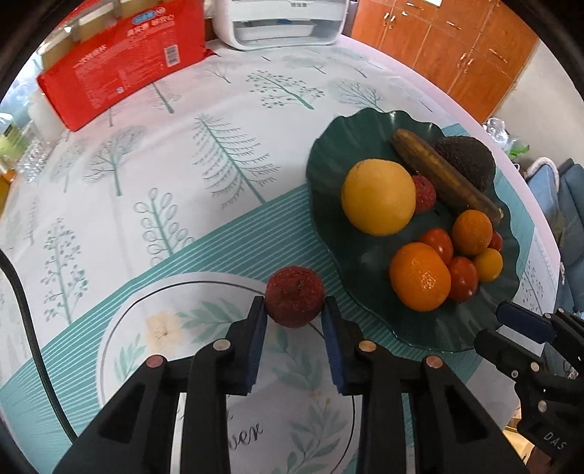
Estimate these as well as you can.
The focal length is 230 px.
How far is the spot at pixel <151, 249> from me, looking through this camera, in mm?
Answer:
150 mm.
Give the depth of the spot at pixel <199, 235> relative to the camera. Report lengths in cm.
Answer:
15.8 cm.
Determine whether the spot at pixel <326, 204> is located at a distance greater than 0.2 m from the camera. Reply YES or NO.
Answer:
NO.
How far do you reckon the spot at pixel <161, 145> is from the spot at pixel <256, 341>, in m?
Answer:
0.215 m.
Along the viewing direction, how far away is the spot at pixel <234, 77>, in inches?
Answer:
9.8 in.
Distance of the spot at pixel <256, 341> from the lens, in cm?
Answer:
9.0 cm.
